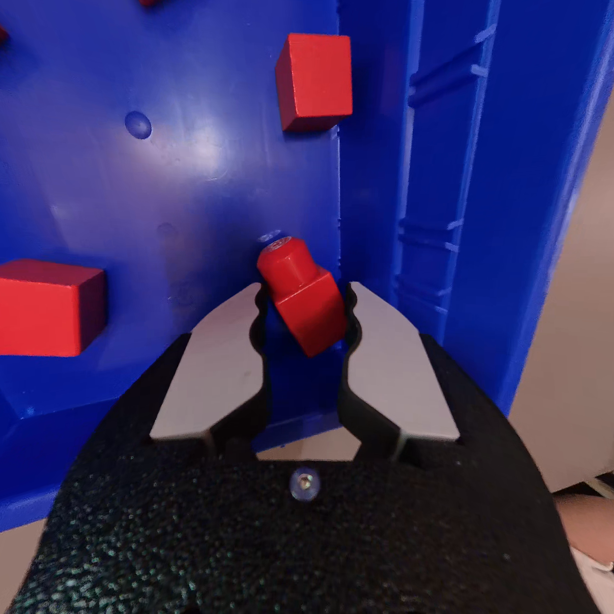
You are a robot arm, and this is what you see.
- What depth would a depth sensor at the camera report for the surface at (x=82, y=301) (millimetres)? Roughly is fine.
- 104 millimetres.
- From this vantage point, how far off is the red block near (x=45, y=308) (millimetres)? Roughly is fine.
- 97 millimetres.
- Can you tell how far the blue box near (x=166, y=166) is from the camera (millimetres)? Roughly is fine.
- 116 millimetres.
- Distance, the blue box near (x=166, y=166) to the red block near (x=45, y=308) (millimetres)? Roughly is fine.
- 75 millimetres.
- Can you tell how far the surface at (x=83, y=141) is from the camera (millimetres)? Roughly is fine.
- 105 millimetres.
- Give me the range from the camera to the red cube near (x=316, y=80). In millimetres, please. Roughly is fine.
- 101 millimetres.
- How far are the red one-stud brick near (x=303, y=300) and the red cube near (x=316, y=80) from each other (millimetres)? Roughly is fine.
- 89 millimetres.
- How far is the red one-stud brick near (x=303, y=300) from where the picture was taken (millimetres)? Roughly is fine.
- 125 millimetres.
